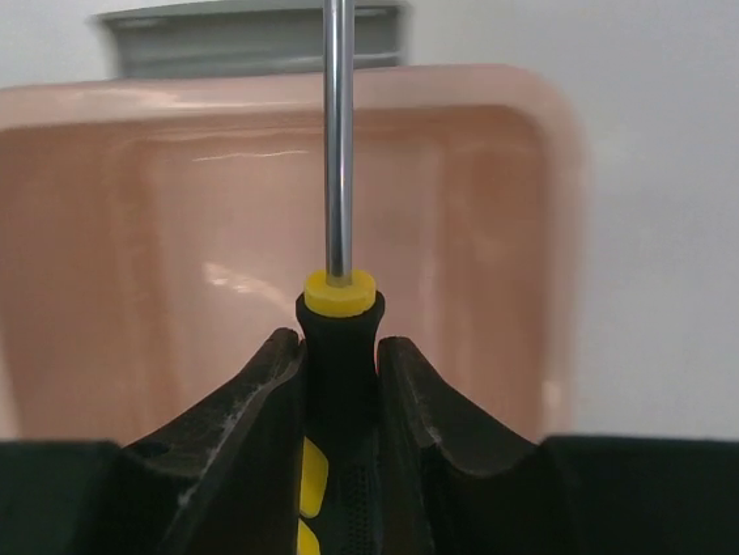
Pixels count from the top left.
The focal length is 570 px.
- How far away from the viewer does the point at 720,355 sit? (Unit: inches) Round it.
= 15
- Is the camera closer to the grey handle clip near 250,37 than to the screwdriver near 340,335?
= Nope.
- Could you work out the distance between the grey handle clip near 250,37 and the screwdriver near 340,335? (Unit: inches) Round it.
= 9
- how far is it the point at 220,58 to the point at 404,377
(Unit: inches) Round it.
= 10
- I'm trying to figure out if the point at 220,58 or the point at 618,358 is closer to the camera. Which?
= point at 220,58
